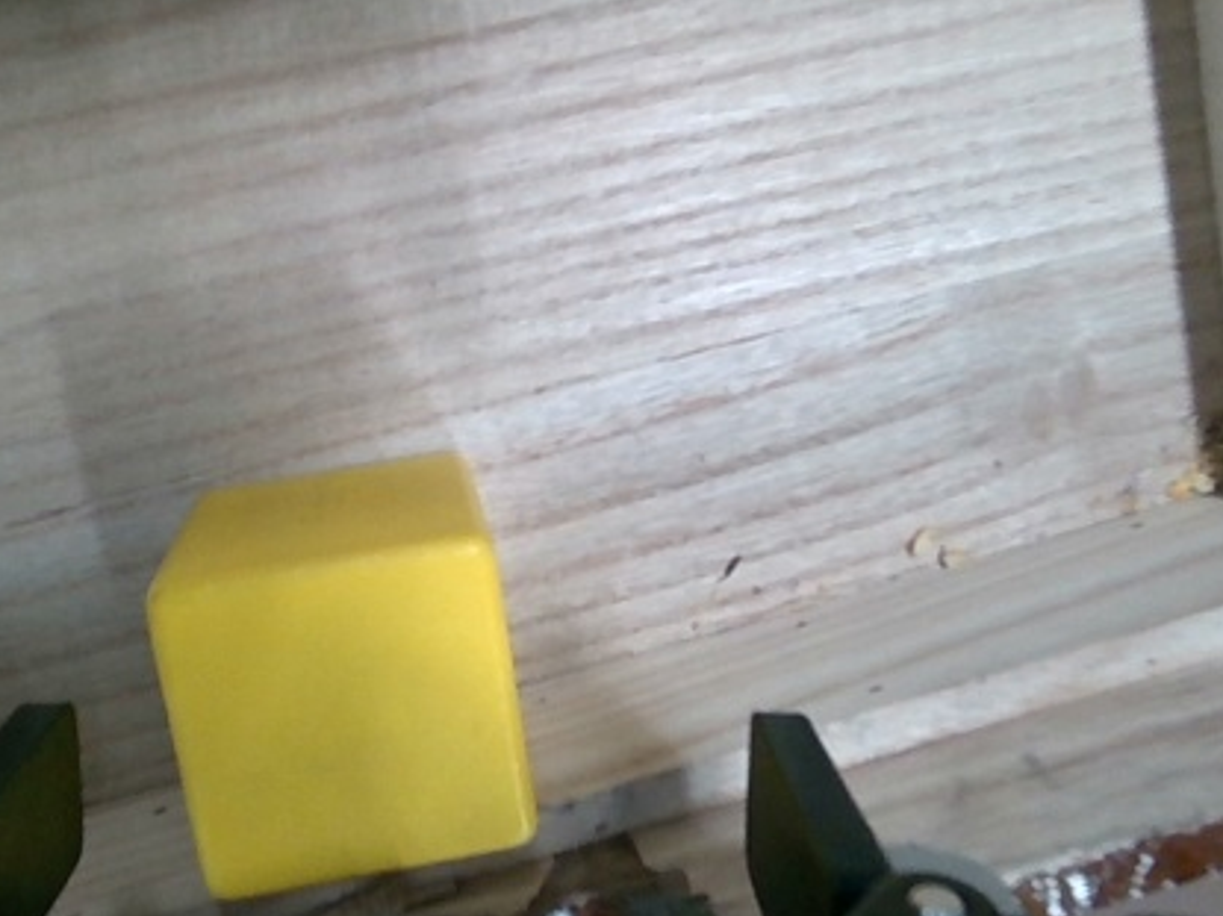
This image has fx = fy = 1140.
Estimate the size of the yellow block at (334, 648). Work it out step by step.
Actual size ≈ 6.1 cm
Edges: (301, 479), (378, 872)
Size in the image = √((378 − 301)² + (872 − 479)²) = 400 px
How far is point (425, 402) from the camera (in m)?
0.197
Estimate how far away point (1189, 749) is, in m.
0.164
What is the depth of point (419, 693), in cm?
15.6
